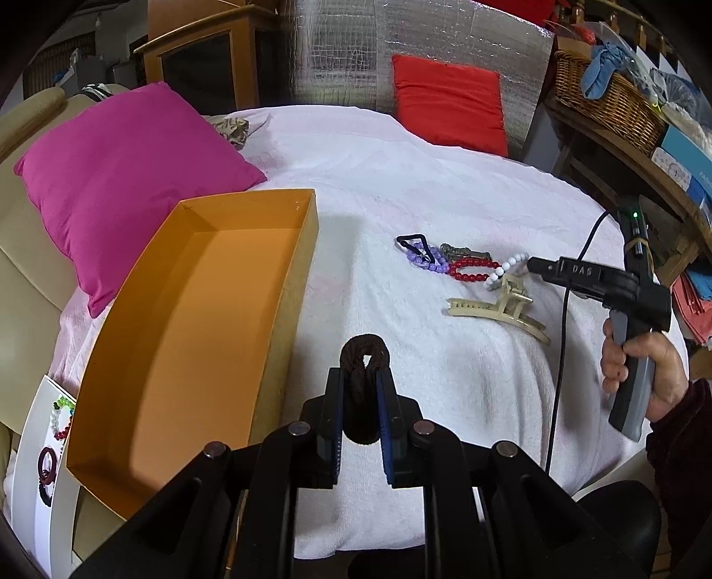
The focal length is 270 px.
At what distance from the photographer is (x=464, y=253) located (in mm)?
334

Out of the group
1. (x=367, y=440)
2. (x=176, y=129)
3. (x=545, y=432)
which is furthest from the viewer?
(x=176, y=129)

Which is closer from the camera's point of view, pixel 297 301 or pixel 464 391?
pixel 464 391

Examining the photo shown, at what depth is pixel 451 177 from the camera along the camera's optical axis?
478mm

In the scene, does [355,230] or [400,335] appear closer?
[400,335]

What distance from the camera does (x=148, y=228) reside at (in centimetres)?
29.0

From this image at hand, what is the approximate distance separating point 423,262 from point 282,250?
169 mm

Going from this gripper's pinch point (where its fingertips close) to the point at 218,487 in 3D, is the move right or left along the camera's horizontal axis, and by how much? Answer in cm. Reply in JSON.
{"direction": "left", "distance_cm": 3.4}

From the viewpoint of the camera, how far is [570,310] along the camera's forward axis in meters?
0.28

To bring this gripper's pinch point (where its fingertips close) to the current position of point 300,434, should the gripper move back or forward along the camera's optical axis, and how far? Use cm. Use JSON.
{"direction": "back", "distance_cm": 5.8}

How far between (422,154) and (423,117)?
12.57 inches

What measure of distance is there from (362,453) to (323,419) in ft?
0.47

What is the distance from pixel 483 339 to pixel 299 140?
0.54m

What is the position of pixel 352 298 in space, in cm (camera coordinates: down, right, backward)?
(-0.7, -0.2, -28.0)

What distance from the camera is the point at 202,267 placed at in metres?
0.30

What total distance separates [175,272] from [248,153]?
0.37 metres

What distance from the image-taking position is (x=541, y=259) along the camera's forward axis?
0.25m

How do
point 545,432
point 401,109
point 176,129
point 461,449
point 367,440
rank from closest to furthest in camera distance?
1. point 461,449
2. point 367,440
3. point 545,432
4. point 176,129
5. point 401,109

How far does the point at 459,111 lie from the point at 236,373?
937mm

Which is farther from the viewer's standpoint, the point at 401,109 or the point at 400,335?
the point at 401,109

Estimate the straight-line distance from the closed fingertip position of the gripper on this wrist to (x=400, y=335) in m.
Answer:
0.13

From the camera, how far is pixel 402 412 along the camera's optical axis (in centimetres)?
8.6

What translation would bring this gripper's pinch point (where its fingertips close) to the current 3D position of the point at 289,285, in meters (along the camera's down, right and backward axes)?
(-0.051, -0.055, -0.097)

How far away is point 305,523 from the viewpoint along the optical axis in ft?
0.55

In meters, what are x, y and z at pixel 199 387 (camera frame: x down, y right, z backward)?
(0.076, -0.144, -0.216)

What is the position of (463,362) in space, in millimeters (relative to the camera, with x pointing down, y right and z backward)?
(54, 103, -240)
